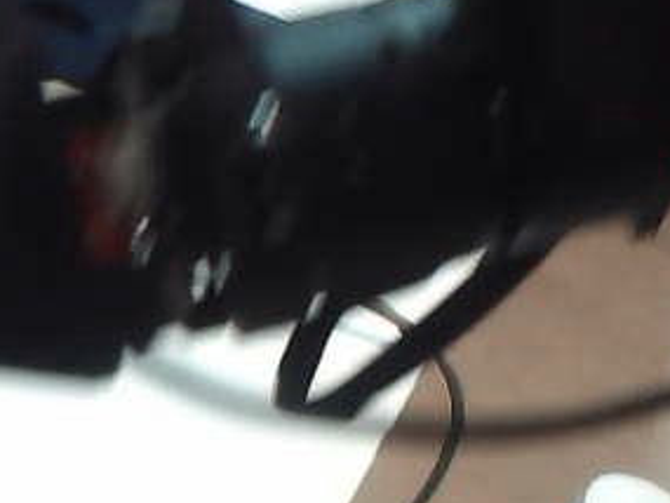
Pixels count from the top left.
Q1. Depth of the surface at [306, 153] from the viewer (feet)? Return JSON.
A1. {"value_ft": 0.6}

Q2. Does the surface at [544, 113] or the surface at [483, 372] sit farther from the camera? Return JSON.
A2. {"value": "surface at [483, 372]"}

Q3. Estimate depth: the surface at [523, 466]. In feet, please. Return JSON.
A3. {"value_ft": 5.2}

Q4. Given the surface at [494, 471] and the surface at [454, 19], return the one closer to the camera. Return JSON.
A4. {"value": "surface at [454, 19]"}

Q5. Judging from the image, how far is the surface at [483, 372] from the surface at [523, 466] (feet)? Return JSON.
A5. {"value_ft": 0.6}

